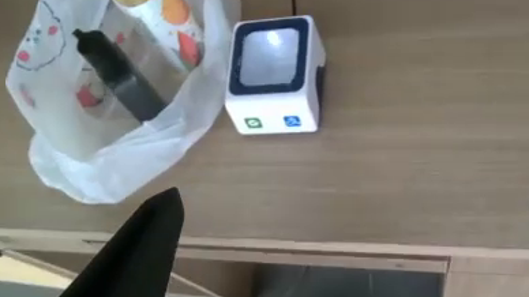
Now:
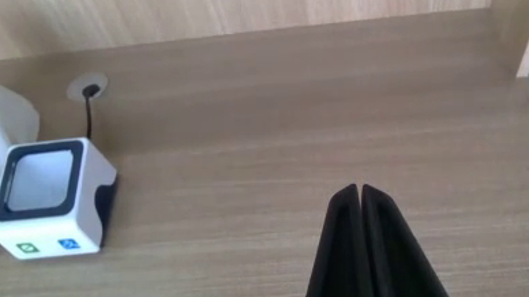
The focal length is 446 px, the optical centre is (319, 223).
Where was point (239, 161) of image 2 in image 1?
[450, 50]
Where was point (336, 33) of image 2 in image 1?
out of view
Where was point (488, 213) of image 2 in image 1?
out of view
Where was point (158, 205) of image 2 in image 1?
[369, 90]
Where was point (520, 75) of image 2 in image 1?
out of view
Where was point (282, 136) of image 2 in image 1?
[497, 26]
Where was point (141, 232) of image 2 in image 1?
[354, 115]
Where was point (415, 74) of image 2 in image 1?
out of view
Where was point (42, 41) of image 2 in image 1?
out of view
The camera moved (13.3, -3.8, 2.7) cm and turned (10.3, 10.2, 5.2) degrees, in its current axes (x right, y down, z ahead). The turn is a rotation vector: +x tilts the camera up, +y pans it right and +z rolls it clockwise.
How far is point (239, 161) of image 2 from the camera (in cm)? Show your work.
Match in image 1: (450, 50)
Lens distortion: small
With the camera's turn undone = (450, 50) rotated by (-10.3, -10.2, -5.2) degrees = (351, 134)
Parallax in x = 351 - 239 = 112 px
Pixels from centre = 351 - 319 = 32 px
Depth = (focal length * move right - pixels from centre * move ahead) / parallax = (446 * 13.3 - 32 * 2.7) / 112 = (5931.8 - 86.4) / 112 = 5845.4 / 112 = 52.2 cm
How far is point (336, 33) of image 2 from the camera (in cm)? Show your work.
Match in image 1: out of view, so can't triangulate
Depth by eye: about 61.6 cm
